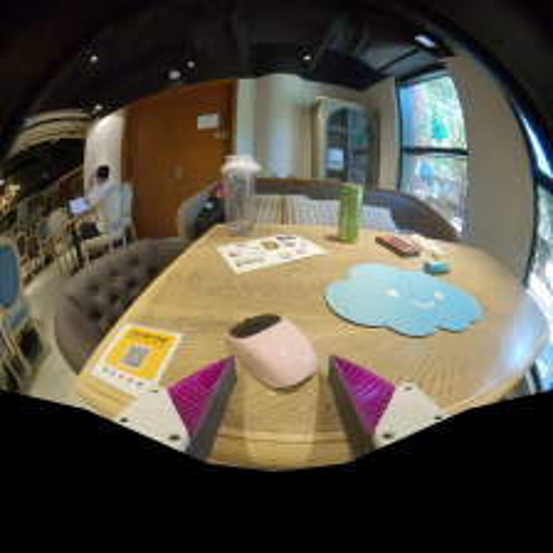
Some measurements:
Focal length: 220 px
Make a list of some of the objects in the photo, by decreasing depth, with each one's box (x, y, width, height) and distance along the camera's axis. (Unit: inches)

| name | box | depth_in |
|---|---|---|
| brown wooden door | [123, 79, 114, 158] | 99.0 |
| glass display cabinet | [311, 96, 67, 89] | 86.9 |
| green can | [338, 183, 25, 59] | 19.1 |
| clear plastic bottle | [222, 156, 40, 81] | 18.9 |
| white sticker sheet | [217, 235, 111, 39] | 17.9 |
| blue cloud-shaped mat | [326, 264, 155, 72] | 12.5 |
| yellow QR code card | [91, 323, 92, 74] | 7.6 |
| pink computer mouse | [227, 314, 91, 74] | 7.5 |

